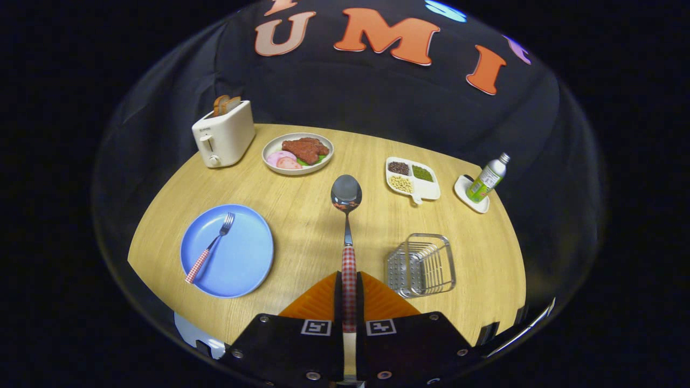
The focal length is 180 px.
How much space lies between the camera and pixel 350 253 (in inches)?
6.11

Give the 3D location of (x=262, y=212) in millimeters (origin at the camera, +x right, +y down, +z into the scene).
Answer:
(-181, 28, 340)

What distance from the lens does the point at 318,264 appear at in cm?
28.0

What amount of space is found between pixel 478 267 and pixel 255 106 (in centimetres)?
104.7

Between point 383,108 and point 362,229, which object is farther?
point 383,108

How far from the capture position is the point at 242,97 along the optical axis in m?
0.57

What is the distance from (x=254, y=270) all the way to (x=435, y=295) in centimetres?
32.7

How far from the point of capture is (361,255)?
302 millimetres

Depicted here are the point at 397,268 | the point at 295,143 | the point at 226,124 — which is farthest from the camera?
the point at 295,143

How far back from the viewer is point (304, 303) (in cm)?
9.0

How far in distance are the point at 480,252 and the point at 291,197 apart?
47.0cm

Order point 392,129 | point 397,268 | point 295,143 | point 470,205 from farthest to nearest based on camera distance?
point 392,129 > point 295,143 > point 470,205 > point 397,268

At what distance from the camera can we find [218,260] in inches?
9.52

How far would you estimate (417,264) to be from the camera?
0.29 m

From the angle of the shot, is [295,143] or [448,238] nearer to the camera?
[448,238]

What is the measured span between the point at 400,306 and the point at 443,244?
11.83 inches

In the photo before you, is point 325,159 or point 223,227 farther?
point 325,159

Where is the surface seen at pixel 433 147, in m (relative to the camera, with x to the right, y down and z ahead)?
(0.367, -0.266, 0.679)

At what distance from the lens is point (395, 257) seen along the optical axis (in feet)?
0.97

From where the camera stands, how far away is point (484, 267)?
292 mm

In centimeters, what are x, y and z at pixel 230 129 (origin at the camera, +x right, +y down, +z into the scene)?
(-30.9, -21.5, 34.7)

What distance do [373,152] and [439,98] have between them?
367 millimetres

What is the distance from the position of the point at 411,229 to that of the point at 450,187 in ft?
0.78
